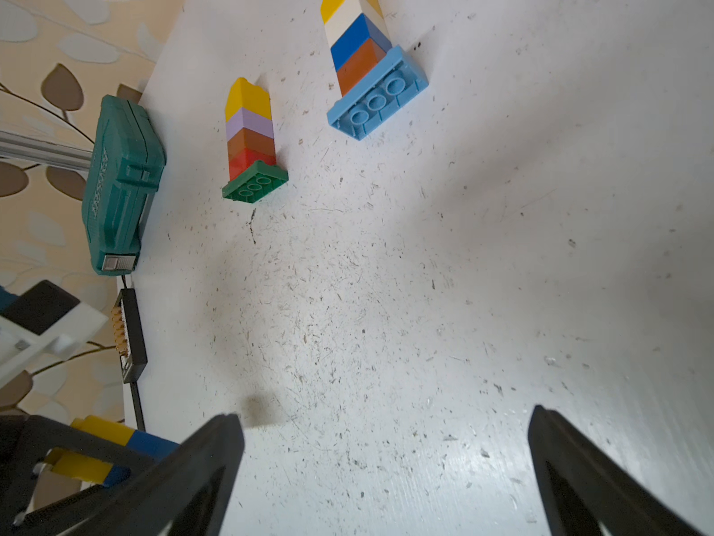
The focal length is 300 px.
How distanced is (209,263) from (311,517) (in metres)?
0.29

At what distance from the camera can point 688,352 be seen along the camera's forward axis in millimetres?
113

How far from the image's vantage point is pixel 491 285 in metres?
0.17

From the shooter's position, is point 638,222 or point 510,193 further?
point 510,193

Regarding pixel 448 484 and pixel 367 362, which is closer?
pixel 448 484

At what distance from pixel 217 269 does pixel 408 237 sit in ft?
0.89

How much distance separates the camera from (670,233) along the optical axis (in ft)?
0.38

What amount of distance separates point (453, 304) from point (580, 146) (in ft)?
0.33

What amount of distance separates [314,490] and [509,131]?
287mm

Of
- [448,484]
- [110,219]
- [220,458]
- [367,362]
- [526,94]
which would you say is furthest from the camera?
[110,219]

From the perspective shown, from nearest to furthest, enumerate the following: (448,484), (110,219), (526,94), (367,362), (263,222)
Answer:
(526,94) → (448,484) → (367,362) → (263,222) → (110,219)

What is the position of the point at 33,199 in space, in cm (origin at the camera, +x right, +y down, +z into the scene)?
(-68.5, -13.6, 69.3)

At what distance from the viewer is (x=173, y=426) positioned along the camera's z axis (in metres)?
0.44

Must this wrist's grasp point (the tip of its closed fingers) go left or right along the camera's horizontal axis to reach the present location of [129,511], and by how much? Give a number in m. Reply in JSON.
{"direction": "left", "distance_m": 0.056}

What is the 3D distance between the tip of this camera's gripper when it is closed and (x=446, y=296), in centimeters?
10.4

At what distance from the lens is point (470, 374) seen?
17.1 cm

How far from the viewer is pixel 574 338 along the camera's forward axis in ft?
0.45

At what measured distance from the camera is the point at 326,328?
251 mm

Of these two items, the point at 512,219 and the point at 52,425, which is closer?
the point at 512,219

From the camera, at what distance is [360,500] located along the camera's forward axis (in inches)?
8.80

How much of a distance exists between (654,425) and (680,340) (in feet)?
0.12

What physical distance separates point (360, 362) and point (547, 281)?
13.7 centimetres

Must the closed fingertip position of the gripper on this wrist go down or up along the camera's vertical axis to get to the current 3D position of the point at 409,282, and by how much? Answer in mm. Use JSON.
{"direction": "up", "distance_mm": 40}

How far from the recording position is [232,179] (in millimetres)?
294

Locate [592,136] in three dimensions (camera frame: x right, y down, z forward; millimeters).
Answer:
(114, -59, 134)

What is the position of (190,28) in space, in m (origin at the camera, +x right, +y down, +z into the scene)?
(-0.253, -0.342, 0.473)

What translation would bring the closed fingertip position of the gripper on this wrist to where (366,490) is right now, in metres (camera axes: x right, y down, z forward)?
(0.000, 0.101, 0.124)
